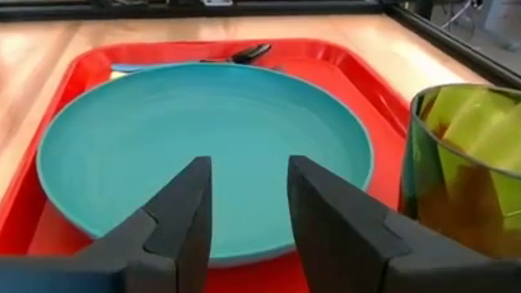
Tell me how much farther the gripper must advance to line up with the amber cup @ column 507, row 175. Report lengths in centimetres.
5.0 cm

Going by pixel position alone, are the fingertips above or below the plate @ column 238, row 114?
below

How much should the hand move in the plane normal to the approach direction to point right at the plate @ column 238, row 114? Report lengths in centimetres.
right: 2.0 cm and down: 10.1 cm

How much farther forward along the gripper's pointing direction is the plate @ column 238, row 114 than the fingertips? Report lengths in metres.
0.289 m

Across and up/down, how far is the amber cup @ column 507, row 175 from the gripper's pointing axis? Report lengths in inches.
right: 4.4 in and down: 1.2 in

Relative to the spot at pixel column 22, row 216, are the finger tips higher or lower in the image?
higher

